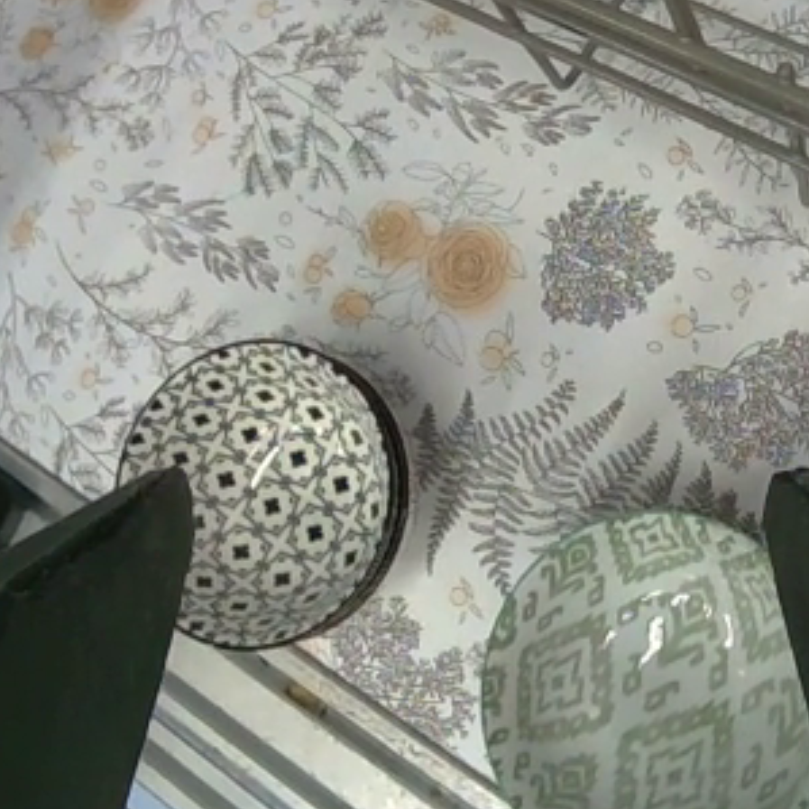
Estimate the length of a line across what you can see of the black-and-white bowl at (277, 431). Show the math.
True span ≈ 11.4 cm
Edges: (215, 353), (332, 627)
Span in the image = sqrt((332 - 215)^2 + (627 - 353)^2) = 298 px
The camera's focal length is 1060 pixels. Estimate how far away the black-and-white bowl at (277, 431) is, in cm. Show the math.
Depth = focal length * true span / span in the image = 1060 * 11.4 / 298 = 40.6 cm
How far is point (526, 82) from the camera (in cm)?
46.9
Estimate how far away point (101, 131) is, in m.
0.543
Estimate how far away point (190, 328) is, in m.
0.504
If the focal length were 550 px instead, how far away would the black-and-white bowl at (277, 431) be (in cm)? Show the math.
Depth = focal length * true span / span in the image = 550 * 11.4 / 298 = 21.0 cm
